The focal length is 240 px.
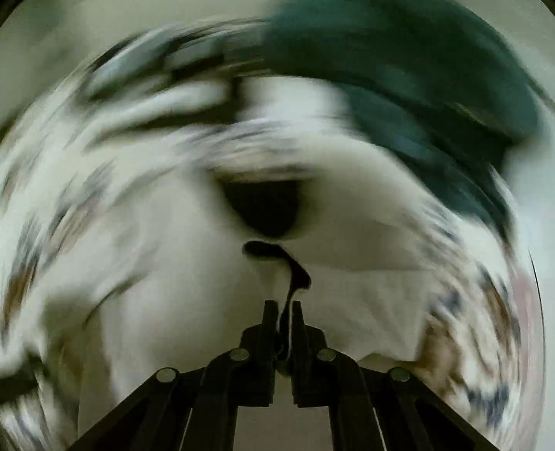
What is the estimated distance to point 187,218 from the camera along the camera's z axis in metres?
0.130

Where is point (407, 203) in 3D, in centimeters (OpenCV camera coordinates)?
(8.6, -1.6, 14.0)

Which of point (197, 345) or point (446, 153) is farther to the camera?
point (446, 153)

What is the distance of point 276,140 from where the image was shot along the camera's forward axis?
6.05 inches

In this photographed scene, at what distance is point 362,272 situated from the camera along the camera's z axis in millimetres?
122

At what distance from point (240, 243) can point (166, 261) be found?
0.043m

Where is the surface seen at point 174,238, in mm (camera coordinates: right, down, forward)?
(-58, 6, 125)

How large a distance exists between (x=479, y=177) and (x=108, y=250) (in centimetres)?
28.7

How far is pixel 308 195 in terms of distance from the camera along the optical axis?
13.9 centimetres

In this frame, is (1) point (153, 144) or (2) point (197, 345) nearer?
(2) point (197, 345)

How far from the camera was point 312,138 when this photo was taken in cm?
15.6

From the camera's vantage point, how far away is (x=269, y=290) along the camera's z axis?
0.116 m

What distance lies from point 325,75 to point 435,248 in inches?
6.80

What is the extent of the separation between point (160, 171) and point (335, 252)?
119 millimetres

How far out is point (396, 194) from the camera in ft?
0.466

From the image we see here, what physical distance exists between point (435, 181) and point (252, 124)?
14.4 cm

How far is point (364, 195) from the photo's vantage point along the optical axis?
14.1 centimetres

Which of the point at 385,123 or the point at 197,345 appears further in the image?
the point at 385,123

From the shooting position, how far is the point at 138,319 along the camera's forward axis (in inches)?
4.17

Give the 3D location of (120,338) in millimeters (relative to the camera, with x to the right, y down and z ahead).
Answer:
(-89, 61, 101)
